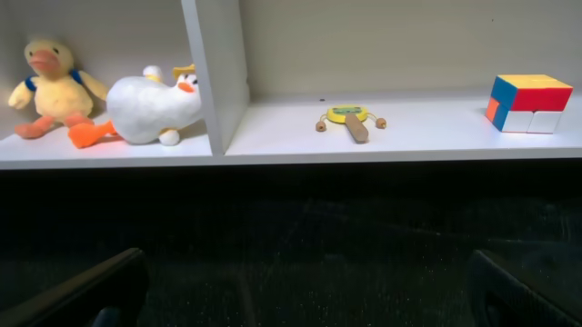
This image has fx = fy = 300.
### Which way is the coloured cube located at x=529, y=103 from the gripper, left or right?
right

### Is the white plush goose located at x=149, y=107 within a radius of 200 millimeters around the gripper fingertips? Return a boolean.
false

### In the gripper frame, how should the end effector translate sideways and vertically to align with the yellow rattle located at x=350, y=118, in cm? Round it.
right: 7 centimeters; down: 4 centimeters

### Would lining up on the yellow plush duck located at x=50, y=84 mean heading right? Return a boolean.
false

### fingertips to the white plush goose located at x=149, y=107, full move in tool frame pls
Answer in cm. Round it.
left: 15 centimeters; down: 2 centimeters; forward: 23 centimeters

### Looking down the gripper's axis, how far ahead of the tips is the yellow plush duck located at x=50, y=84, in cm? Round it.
31 centimeters

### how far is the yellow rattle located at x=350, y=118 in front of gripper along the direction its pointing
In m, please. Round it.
0.27 meters

